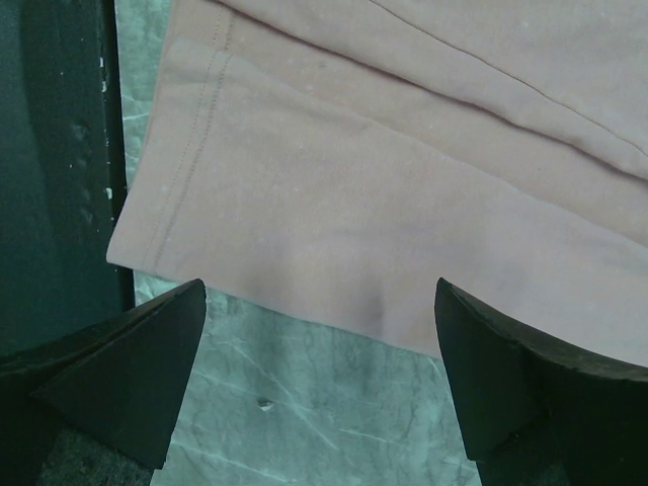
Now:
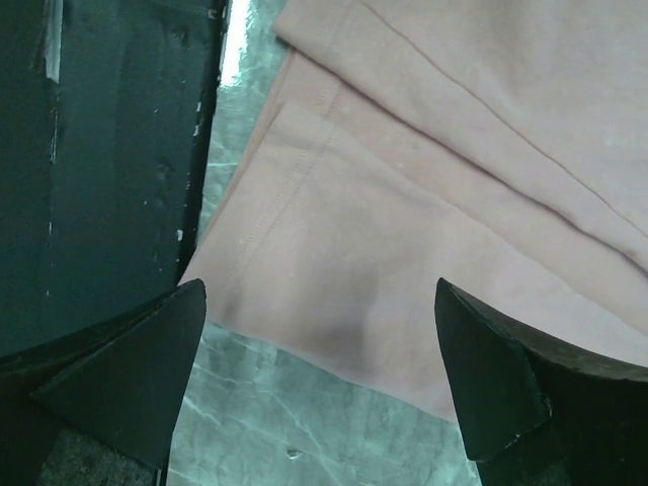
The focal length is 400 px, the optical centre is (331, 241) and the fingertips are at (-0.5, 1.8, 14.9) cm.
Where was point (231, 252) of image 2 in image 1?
[156, 201]
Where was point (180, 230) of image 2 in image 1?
[109, 188]
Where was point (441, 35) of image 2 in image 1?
out of view
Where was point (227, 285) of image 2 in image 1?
[158, 235]
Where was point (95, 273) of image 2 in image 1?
[37, 242]
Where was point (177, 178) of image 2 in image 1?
[96, 137]
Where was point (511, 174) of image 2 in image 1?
[425, 75]
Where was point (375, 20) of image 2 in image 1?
out of view
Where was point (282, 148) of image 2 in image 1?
[182, 85]
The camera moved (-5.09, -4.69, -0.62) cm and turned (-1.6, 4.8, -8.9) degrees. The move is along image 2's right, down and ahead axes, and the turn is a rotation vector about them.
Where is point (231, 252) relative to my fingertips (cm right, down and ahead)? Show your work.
Match in image 1: (156, 201)
Lens distortion: small
Corrected for the turn = (156, 201) rotated by (1.6, -4.8, 8.9) degrees = (123, 157)
Parallax in x = 123 − 231 = -108 px
Pixels from centre = 123 − 331 = -208 px
Depth = (focal length × move right − pixels from centre × move ahead) ÷ parallax = (400 × (-5.09) − (-208) × (-0.62)) ÷ (-108) = (-2036 − 128.96) ÷ (-108) = -2164.96 ÷ (-108) = 20.0 cm
Right of the camera = (x − centre x) × depth ÷ focal length = (231 − 331) × 20.0 ÷ 400 = -5.0 cm
Down from the camera = (y − centre y) × depth ÷ focal length = (252 − 241) × 20.0 ÷ 400 = 0.6 cm
Offset = (right, down, depth) − fingertips = (-5.0, 0.6, 20.0) − (-0.5, 1.8, 14.9) = (-4.5, -1.2, 5.1) cm
Between the fingers? no
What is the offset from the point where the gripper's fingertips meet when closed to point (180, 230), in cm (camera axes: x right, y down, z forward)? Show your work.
Match in image 1: (109, 188)
Lens distortion: small
Corrected for the turn = (109, 188) rotated by (1.6, -4.8, 8.9) degrees = (74, 135)
Parallax in x = 74 − 180 = -106 px
Pixels from centre = 74 − 331 = -257 px
Depth = (focal length × move right − pixels from centre × move ahead) ÷ parallax = (400 × (-5.09) − (-257) × (-0.62)) ÷ (-106) = (-2036 − 159.34) ÷ (-106) = -2195.34 ÷ (-106) = 20.7 cm
Right of the camera = (x − centre x) × depth ÷ focal length = (180 − 331) × 20.7 ÷ 400 = -7.8 cm
Down from the camera = (y − centre y) × depth ÷ focal length = (230 − 241) × 20.7 ÷ 400 = -0.6 cm
Offset = (right, down, depth) − fingertips = (-7.8, -0.6, 20.7) − (-0.5, 1.8, 14.9) = (-7.3, -2.4, 5.8) cm
Between the fingers? no
